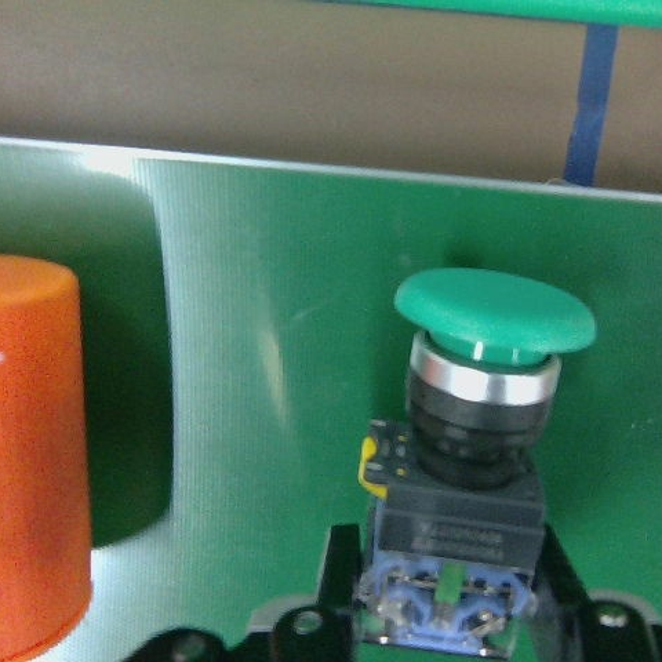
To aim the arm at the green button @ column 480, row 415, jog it 6 mm to the right and 45 mm up.
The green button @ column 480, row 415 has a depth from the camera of 125 mm.
